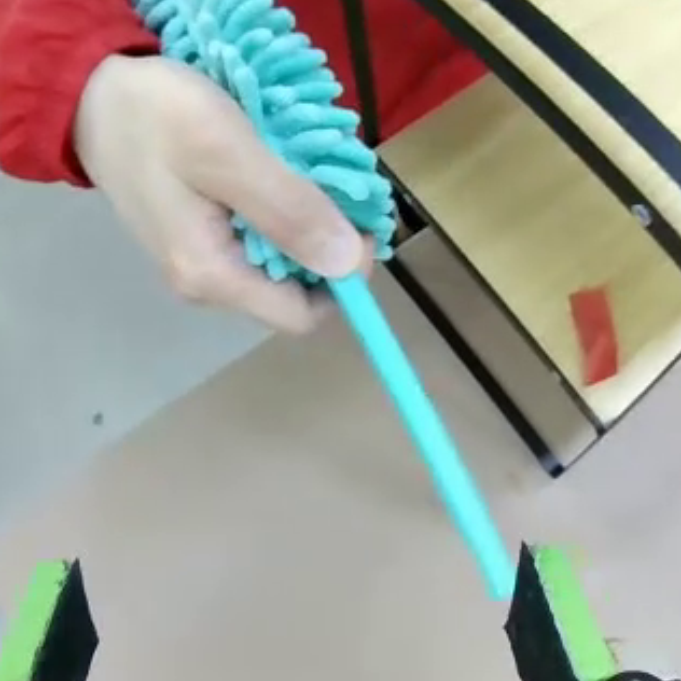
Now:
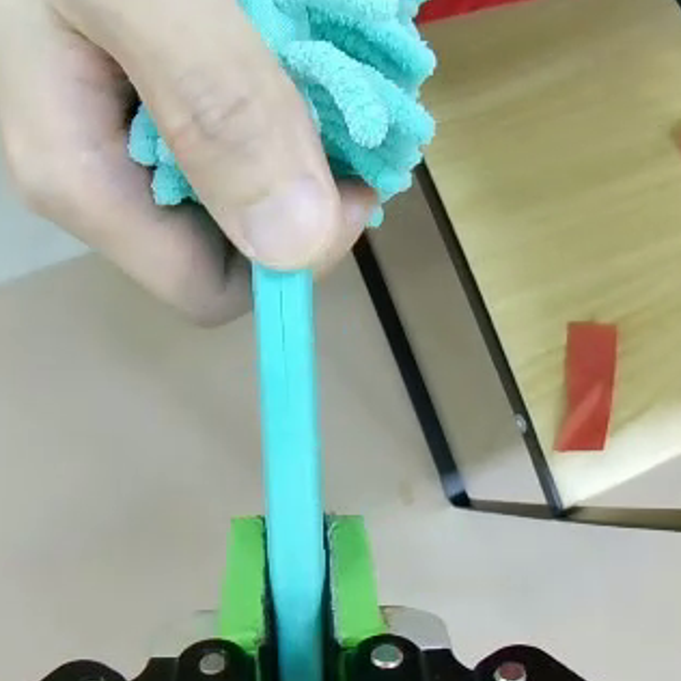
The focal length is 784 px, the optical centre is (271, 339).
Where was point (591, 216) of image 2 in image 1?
[562, 219]
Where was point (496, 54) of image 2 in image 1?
[463, 130]
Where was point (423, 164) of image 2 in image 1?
[434, 223]
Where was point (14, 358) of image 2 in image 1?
[185, 464]
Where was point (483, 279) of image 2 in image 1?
[498, 286]
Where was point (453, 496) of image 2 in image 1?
[552, 470]
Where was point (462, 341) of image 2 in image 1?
[525, 352]
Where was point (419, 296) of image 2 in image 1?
[481, 328]
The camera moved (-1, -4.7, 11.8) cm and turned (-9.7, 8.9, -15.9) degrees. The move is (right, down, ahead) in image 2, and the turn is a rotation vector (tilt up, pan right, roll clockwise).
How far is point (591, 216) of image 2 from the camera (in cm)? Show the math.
Same point in image 1: (562, 219)
Lens distortion: too large to triangulate
Estimated depth ≈ 28.7 cm
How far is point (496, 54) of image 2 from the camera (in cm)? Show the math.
Same point in image 1: (463, 130)
Lens distortion: too large to triangulate
Estimated depth ≈ 29.8 cm
